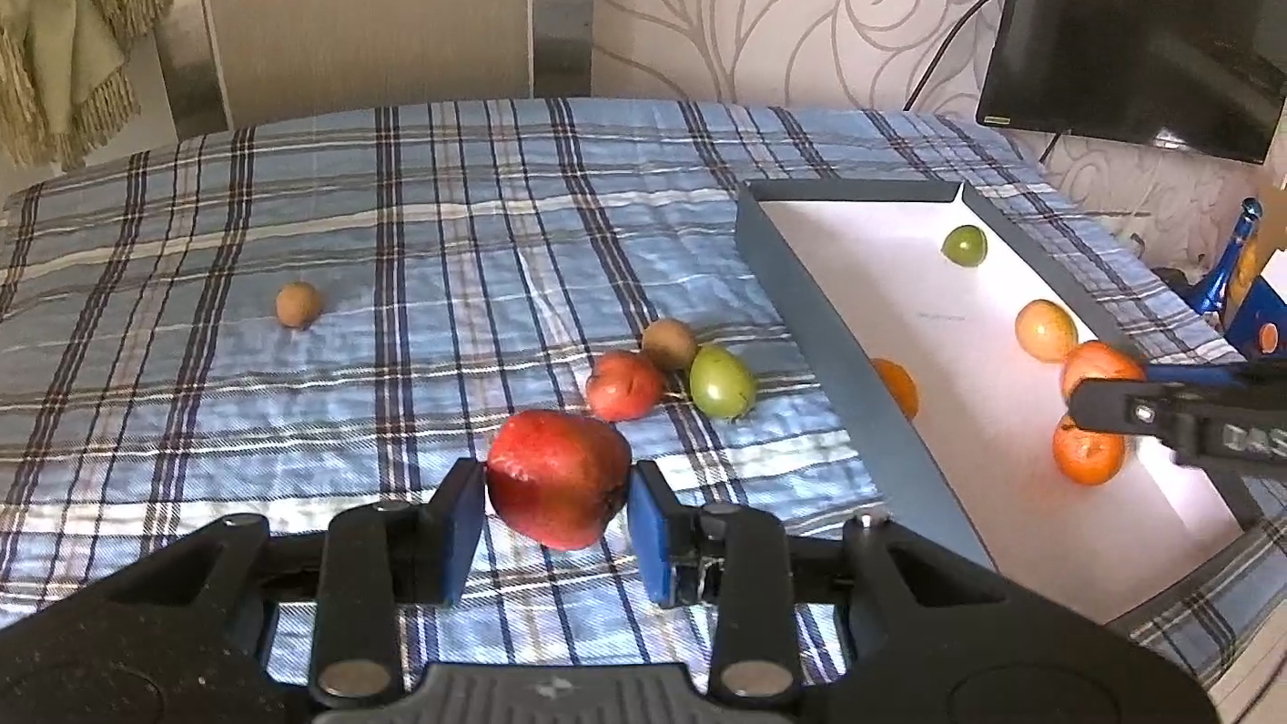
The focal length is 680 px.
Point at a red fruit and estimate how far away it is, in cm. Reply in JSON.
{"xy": [622, 383], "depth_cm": 27.8}
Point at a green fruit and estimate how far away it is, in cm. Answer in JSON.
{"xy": [720, 379], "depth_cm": 28.2}
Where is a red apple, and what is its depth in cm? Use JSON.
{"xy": [559, 489], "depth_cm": 14.0}
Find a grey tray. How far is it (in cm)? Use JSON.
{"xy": [850, 375], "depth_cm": 26.9}
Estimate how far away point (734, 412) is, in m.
0.282
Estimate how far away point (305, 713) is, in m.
0.055
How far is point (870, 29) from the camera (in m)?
0.643
